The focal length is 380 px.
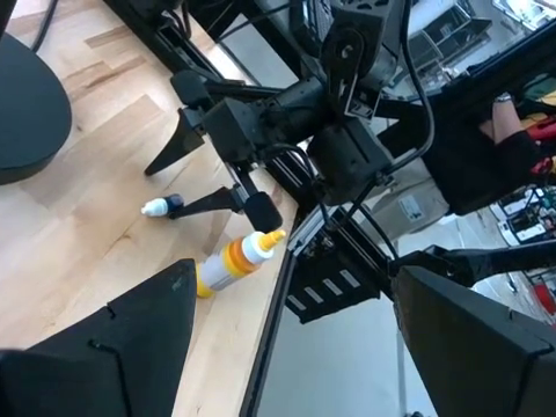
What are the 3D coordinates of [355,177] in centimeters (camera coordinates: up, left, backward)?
(2.8, -7.0, -34.5)

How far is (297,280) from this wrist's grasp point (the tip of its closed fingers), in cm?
61.5

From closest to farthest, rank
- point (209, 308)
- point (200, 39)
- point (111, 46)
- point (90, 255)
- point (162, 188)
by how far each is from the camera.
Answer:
point (90, 255) < point (209, 308) < point (162, 188) < point (111, 46) < point (200, 39)

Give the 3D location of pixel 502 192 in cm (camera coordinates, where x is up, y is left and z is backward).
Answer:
(4.8, -69.4, -118.1)

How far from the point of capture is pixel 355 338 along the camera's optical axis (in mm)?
2151

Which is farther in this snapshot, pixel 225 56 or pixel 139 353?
pixel 225 56

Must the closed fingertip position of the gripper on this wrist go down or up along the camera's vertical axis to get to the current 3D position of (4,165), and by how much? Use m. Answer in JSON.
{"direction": "up", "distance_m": 0.052}

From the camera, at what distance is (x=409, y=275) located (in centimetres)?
9.8

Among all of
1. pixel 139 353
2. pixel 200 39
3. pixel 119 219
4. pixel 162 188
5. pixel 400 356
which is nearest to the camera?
pixel 139 353

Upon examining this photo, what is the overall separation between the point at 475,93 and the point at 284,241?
1.010 ft

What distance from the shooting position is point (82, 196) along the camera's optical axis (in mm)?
332

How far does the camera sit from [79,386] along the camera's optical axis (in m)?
0.047

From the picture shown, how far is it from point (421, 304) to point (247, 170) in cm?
30.0

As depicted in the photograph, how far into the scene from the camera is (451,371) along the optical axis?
3.16 inches

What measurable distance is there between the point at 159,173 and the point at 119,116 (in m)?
0.077

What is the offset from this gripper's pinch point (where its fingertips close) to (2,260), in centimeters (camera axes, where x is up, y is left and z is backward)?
(-1.7, 20.4, -15.0)

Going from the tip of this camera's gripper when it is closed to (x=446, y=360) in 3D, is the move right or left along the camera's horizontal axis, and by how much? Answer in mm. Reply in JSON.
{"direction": "right", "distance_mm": 30}

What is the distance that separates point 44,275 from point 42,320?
0.113 ft

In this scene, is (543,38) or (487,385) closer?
(487,385)

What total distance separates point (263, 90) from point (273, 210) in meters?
0.233

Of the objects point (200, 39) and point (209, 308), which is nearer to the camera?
point (209, 308)

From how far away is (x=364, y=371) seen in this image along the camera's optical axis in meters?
2.066

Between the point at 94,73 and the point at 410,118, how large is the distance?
0.395 metres

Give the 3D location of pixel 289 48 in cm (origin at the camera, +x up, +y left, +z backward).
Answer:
(35.7, -2.3, -83.8)

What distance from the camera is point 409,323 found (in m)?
0.097

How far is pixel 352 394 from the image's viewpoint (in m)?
1.889

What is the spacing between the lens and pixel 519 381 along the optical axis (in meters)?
0.063
